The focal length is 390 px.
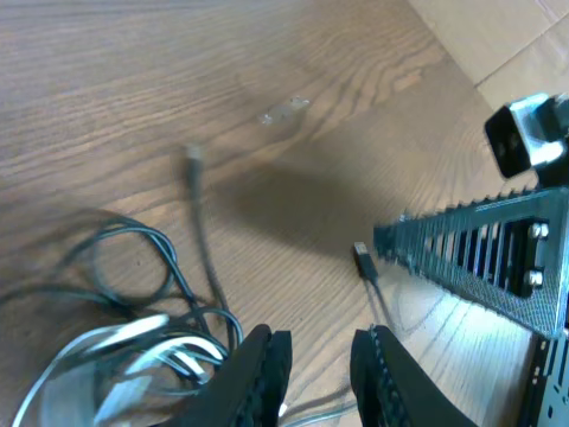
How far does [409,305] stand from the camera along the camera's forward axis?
0.40 m

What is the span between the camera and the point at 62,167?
287 millimetres

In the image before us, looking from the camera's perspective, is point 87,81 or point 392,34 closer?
point 87,81

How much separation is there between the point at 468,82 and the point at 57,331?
78.9 cm

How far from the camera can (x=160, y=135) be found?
0.34m

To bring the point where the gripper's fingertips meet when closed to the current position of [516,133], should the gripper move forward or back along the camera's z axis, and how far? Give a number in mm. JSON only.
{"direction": "forward", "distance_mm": 113}

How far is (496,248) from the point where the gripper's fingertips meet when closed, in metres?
0.11

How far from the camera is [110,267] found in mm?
274

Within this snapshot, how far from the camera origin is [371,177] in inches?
17.94

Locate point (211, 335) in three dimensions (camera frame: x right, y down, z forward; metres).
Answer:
(-0.051, 0.087, 0.283)

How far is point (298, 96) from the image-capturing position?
1.481ft

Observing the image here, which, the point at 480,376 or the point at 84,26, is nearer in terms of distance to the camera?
the point at 84,26

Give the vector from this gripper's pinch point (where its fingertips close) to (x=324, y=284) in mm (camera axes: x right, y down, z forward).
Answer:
(28, 31, 259)

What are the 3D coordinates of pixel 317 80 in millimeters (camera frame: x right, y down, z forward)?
(42, -169, 485)

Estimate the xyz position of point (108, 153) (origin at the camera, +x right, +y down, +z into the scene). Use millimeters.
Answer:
(-133, -46, 308)

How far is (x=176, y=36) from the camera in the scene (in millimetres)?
397

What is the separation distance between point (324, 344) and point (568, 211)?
0.741 feet

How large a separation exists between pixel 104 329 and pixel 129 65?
0.23 metres

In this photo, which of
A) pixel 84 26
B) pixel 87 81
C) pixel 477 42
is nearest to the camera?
pixel 87 81

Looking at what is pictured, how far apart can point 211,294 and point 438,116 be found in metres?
0.49

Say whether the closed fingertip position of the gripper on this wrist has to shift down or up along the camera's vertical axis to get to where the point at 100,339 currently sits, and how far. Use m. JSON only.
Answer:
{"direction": "down", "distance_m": 0.045}

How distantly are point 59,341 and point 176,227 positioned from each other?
106 millimetres

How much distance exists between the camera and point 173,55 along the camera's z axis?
385 millimetres

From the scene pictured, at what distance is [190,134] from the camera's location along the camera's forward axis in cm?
35.2

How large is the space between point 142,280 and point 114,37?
225 millimetres

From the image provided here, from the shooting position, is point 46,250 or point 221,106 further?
point 221,106

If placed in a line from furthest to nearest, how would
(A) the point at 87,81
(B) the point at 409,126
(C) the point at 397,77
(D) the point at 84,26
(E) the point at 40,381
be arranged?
(C) the point at 397,77 > (B) the point at 409,126 > (D) the point at 84,26 > (A) the point at 87,81 > (E) the point at 40,381
